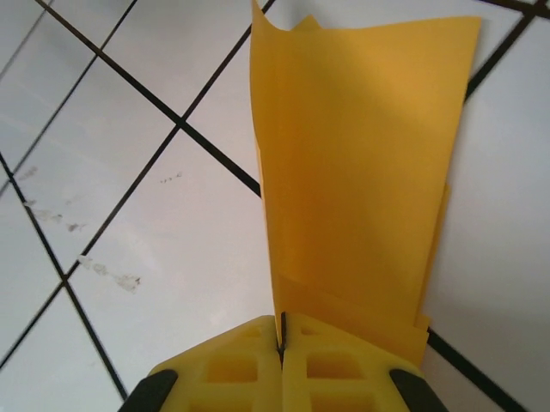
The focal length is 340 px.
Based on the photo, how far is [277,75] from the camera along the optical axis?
138 millimetres

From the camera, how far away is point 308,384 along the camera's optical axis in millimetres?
59

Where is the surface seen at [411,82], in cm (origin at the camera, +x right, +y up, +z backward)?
(4.6, 4.3, -11.5)

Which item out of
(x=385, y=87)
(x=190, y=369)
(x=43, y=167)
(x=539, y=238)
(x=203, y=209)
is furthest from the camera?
(x=43, y=167)

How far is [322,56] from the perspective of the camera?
13.3 centimetres

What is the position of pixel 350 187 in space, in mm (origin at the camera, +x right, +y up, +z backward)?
(26, 8, -116)

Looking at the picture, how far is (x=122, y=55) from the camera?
200 millimetres

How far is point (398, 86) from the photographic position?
4.58 inches

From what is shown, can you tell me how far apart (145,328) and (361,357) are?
0.106 meters

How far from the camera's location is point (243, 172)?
0.140 m

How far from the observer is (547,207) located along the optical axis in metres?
0.092

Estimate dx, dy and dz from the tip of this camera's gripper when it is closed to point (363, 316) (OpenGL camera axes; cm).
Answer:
(2.5, 0.2, -1.1)

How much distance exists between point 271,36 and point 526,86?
94mm

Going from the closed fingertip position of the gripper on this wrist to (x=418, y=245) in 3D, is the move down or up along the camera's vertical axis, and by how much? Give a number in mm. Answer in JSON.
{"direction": "up", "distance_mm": 23}

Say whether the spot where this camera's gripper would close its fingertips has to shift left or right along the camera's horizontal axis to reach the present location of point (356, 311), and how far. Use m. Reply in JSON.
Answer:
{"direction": "right", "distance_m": 0.023}

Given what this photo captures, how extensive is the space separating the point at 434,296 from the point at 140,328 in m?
0.116

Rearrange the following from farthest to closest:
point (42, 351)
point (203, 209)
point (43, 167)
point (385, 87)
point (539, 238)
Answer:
point (43, 167) > point (42, 351) > point (203, 209) > point (385, 87) > point (539, 238)

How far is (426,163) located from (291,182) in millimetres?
46

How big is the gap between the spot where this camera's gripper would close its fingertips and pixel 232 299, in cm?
3.9

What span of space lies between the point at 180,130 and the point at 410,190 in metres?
0.109

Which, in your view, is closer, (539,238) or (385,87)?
(539,238)

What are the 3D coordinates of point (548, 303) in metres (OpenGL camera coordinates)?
(0.071, -0.024, -0.087)

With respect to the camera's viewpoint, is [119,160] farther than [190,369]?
Yes

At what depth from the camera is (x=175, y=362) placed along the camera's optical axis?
66mm

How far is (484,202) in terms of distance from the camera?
9.9 centimetres

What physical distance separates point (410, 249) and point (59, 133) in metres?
0.213
